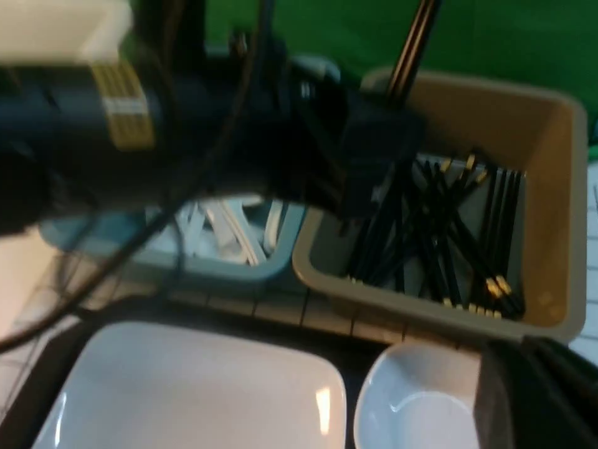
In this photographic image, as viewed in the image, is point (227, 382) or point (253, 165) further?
point (227, 382)

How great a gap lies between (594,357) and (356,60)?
38.2cm

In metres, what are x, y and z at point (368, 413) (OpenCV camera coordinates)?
(0.055, 0.149, 0.441)

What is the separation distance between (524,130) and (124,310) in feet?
1.47

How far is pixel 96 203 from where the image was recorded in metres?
0.23

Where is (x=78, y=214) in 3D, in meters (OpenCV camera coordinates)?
(-0.090, -0.004, 0.234)

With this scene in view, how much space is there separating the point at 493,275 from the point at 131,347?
13.29 inches

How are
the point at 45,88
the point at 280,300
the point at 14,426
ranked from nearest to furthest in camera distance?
the point at 45,88 < the point at 14,426 < the point at 280,300

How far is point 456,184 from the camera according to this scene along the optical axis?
61.5cm

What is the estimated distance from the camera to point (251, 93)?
24.2cm

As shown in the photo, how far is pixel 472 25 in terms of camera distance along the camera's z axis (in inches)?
22.12

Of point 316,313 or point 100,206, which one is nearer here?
point 100,206

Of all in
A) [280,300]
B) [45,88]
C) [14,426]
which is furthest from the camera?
[280,300]

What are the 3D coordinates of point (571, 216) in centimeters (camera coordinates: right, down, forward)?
(23.4, -0.7, 48.2)

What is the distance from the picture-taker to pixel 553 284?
471 mm

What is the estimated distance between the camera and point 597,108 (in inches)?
23.96

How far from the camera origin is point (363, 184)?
22.5 cm

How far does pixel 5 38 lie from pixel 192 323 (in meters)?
0.42

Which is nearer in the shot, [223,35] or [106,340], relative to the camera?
[106,340]

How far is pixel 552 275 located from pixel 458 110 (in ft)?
0.72

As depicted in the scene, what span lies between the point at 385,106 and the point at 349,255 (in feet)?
0.95

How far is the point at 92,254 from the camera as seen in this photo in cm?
48.6

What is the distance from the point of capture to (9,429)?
0.45 metres
